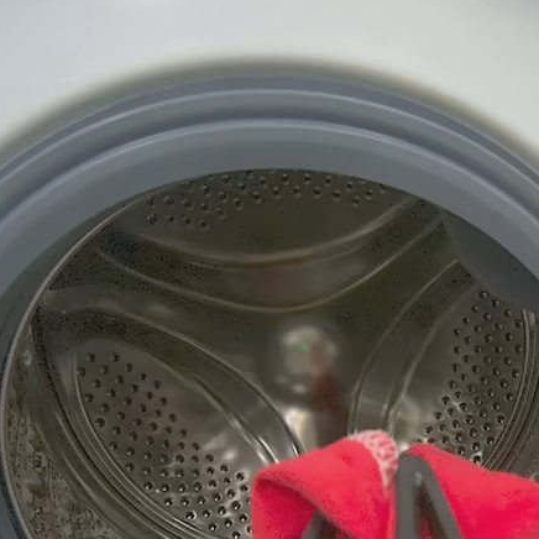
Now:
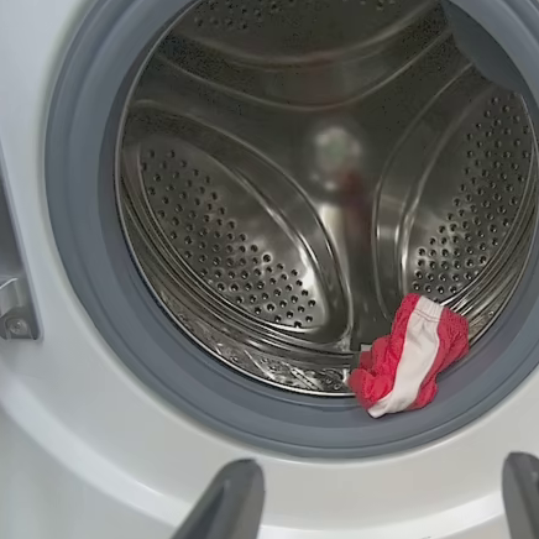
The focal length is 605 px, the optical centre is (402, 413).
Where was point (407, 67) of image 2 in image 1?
[386, 263]
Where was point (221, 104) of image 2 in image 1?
[174, 303]
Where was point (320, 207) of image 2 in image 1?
[287, 411]
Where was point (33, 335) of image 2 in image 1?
out of view
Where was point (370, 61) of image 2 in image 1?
[344, 257]
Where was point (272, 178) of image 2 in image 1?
[230, 382]
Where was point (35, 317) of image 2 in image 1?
out of view
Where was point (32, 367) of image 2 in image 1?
out of view
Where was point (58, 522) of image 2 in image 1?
out of view
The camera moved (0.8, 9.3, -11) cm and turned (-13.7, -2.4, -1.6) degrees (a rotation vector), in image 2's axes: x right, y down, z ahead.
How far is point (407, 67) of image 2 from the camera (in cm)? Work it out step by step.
In image 1: (386, 263)
Lens distortion: too large to triangulate
Depth by eye: about 61.4 cm
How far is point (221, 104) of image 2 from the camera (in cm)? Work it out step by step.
In image 1: (174, 303)
Lens distortion: too large to triangulate
Depth by eye: about 63.7 cm
